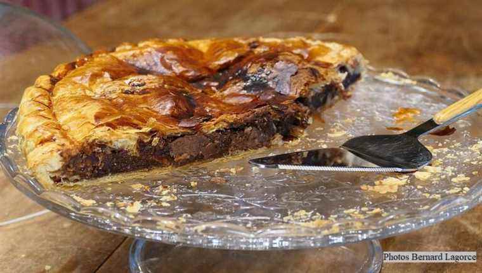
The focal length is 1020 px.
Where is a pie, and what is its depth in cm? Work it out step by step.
Position in the image: (177, 103)
Edges: (17, 134), (362, 68)
Span in the image = √((362 − 17)² + (134 − 68)²) = 351 px
Real span ≈ 22.7 cm
Distance = focal length × real span / span in the image = 1020 × 22.7 / 351 = 66.0 cm
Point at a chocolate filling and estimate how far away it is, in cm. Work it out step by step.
Position in the image: (201, 141)
Edges: (54, 179), (359, 75)
Span in the image = √((359 − 54)² + (179 − 75)²) = 322 px
Real span ≈ 20.2 cm
Distance = focal length × real span / span in the image = 1020 × 20.2 / 322 = 64.0 cm
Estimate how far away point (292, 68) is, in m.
0.696
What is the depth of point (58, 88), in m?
0.663
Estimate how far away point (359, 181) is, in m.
0.597
